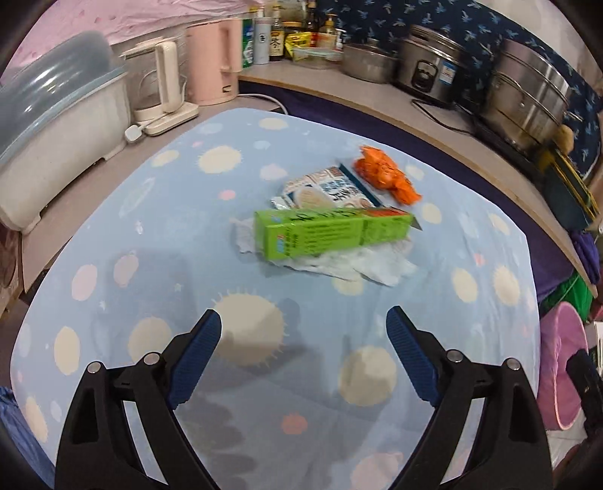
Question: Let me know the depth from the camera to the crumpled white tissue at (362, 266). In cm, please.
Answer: 22.0 cm

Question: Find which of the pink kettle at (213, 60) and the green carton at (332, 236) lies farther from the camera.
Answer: the pink kettle

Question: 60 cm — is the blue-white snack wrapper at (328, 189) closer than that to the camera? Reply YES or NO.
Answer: YES

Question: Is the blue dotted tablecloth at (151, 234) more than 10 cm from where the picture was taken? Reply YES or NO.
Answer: YES

